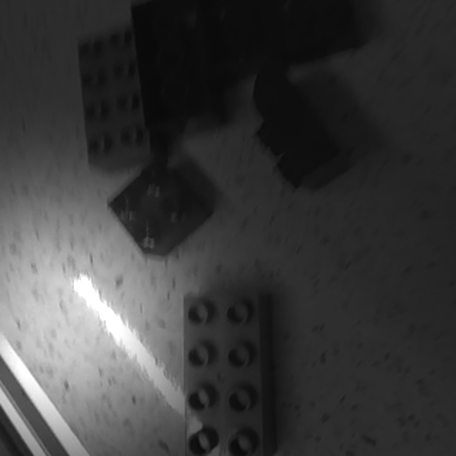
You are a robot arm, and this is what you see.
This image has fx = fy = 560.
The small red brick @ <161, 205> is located 14.5 cm from the end effector's fingertips.
